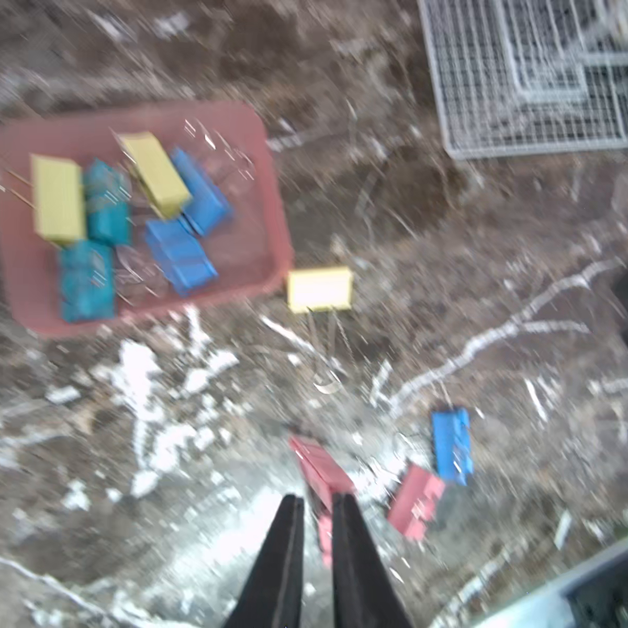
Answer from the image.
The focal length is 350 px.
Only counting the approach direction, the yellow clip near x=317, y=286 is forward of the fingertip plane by 20.1cm.
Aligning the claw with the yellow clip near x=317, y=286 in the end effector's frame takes 0.1cm to the left and 2.3cm down.
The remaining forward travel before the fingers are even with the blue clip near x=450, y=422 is 17.0cm.
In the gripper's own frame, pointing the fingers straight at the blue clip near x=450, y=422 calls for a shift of 11.4cm to the right and 12.9cm down.
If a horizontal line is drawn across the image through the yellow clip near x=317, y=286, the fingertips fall below it.
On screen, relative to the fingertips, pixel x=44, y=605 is lower.
